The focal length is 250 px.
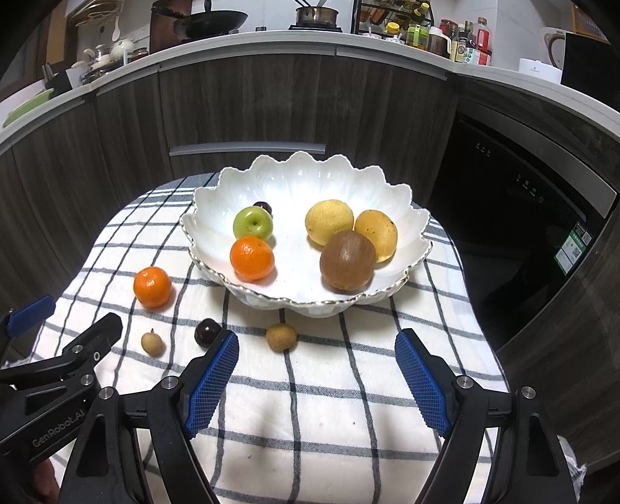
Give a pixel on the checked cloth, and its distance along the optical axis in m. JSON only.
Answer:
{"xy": [333, 410], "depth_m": 0.172}

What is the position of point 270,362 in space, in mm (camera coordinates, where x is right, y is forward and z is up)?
(-36, 204, -99)

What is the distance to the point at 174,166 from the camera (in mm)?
823

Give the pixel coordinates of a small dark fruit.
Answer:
(263,206)

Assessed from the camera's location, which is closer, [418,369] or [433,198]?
[418,369]

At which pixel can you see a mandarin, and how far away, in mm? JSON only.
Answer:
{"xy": [252, 257], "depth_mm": 241}

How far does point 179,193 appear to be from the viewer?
0.414m

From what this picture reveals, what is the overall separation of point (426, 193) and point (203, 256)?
872 millimetres

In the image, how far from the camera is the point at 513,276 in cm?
39.0

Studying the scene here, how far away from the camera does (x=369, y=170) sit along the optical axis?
14.06 inches

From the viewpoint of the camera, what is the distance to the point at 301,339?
8.84 inches

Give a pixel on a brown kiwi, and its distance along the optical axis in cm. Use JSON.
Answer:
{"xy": [347, 260], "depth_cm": 23.2}

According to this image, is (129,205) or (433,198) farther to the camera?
(433,198)

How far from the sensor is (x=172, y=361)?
191mm

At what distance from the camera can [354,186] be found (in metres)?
0.367

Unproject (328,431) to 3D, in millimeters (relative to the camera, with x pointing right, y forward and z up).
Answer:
(14, 157, -143)

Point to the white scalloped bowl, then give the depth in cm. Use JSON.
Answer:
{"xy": [313, 179], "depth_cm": 37.8}

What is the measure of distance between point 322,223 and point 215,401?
22.4 centimetres

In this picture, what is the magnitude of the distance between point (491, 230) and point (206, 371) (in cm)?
63.4

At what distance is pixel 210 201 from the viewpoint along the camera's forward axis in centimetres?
30.2

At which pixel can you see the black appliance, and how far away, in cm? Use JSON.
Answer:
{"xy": [512, 231], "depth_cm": 39.7}

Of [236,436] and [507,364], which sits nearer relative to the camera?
[236,436]

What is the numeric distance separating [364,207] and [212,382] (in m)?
0.321
